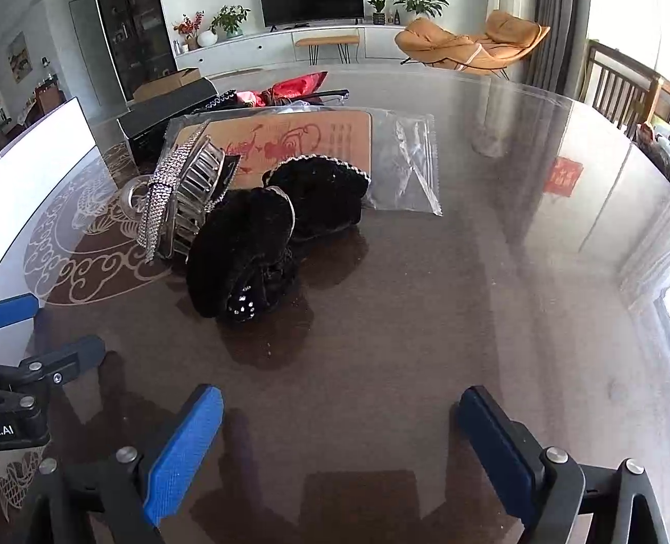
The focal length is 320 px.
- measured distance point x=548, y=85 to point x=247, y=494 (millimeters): 2667
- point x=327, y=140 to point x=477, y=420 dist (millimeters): 183
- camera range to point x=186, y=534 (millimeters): 81
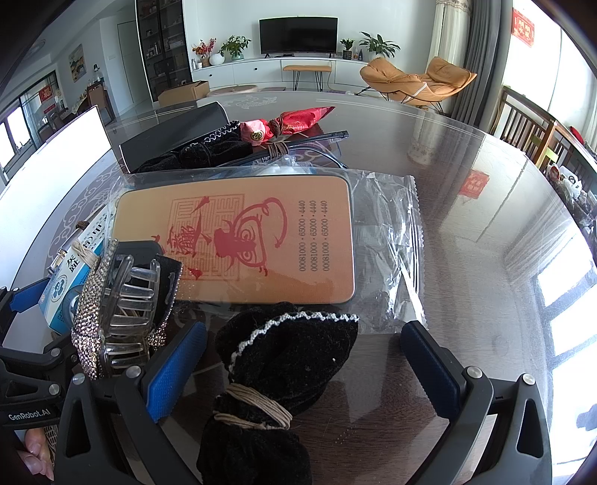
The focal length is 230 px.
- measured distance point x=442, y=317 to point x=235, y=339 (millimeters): 104
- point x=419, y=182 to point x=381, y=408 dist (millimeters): 175
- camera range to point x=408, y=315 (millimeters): 106
